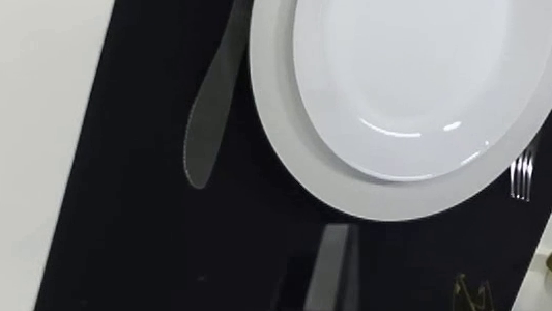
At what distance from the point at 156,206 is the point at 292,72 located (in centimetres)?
10.8

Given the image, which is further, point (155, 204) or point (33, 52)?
point (155, 204)

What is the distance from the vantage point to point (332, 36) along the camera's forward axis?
1.319 ft

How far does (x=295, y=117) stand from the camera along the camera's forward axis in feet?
1.31

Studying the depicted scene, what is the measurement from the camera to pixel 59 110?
376 millimetres

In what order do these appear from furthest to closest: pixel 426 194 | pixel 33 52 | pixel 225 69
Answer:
pixel 426 194 > pixel 225 69 > pixel 33 52

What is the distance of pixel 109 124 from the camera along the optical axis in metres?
0.39

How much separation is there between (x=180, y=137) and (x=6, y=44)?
0.10 meters

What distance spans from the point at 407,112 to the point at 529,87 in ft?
0.30

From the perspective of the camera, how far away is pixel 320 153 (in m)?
0.41

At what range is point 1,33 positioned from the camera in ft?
1.16

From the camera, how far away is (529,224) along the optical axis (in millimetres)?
551

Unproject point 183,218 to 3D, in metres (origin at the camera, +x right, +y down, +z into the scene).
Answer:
(-0.051, 0.036, 0.424)

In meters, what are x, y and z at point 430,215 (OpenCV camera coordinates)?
(0.104, 0.040, 0.467)

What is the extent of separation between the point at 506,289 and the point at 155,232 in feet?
1.00

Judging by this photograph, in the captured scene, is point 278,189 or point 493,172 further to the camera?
point 493,172

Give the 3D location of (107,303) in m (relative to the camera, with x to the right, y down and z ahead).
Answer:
(-0.093, 0.084, 0.424)

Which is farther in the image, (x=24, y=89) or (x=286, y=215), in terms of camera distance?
(x=286, y=215)

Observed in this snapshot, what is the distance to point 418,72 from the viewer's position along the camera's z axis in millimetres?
438

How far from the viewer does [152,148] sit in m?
0.40

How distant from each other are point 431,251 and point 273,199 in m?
0.14

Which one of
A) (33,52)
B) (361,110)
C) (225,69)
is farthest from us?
(361,110)

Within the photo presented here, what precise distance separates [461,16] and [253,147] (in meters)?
0.15
